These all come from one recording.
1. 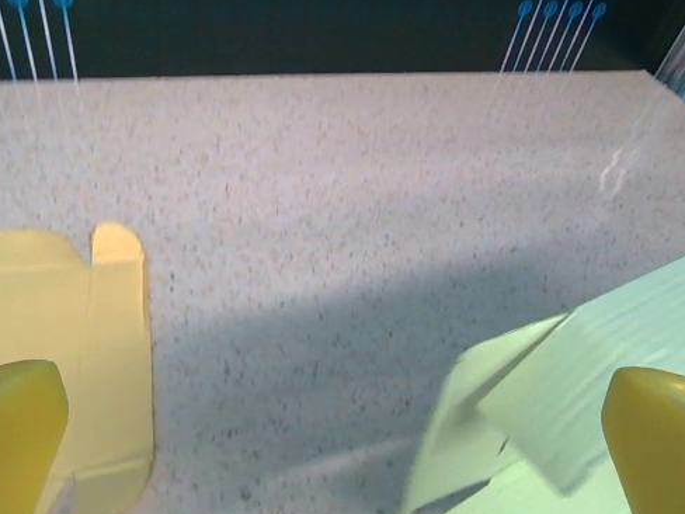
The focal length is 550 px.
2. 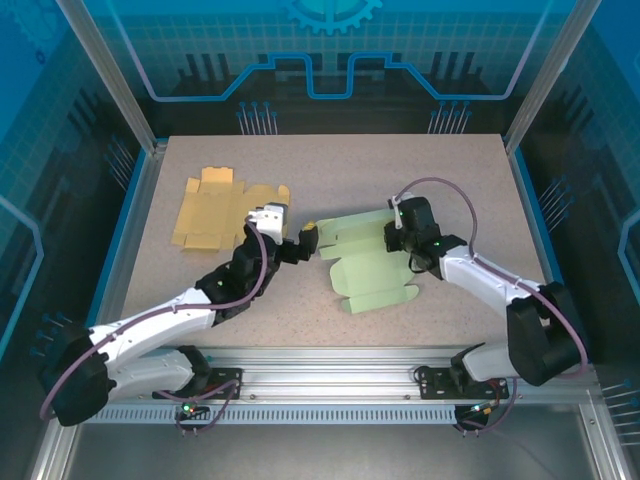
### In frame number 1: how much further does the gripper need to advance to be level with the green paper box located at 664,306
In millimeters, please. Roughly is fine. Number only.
80

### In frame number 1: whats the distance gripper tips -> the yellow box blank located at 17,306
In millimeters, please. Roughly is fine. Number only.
322

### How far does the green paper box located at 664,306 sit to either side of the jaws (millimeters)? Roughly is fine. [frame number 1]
right: 112

